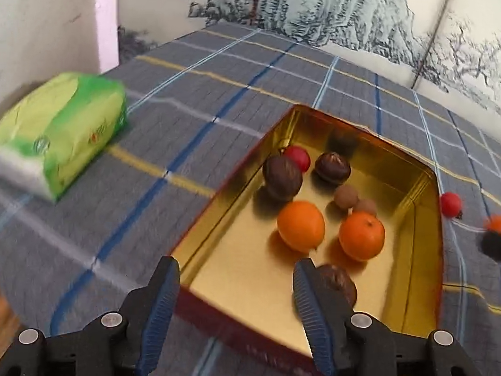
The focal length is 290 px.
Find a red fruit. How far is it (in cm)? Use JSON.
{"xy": [298, 157], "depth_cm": 27.3}
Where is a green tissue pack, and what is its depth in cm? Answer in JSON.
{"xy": [59, 133], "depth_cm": 21.5}
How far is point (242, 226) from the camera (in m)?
0.24
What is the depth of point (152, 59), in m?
0.45
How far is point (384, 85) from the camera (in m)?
0.55
